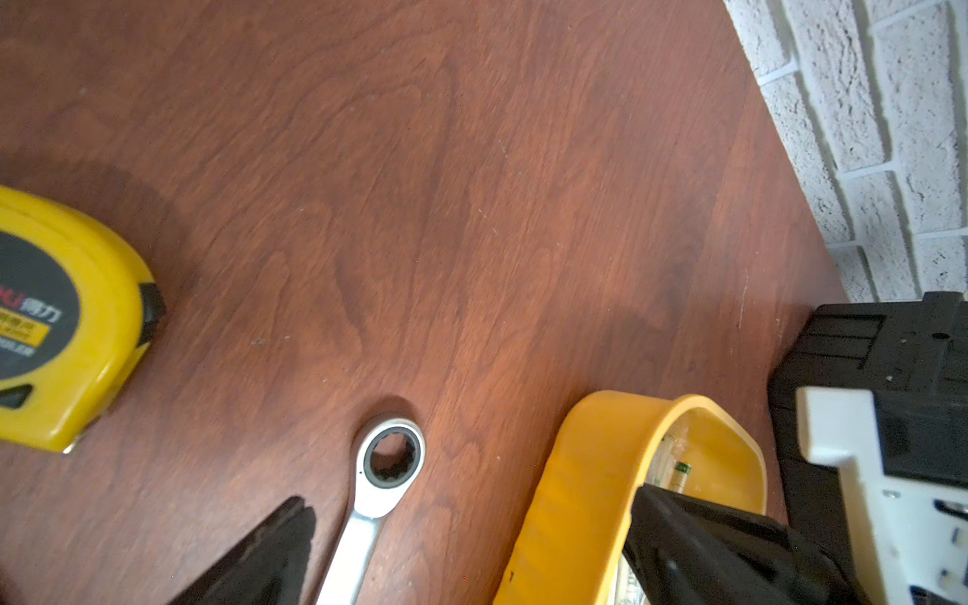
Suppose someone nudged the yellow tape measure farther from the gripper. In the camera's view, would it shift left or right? Left
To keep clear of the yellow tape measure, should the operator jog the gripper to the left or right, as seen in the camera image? Right
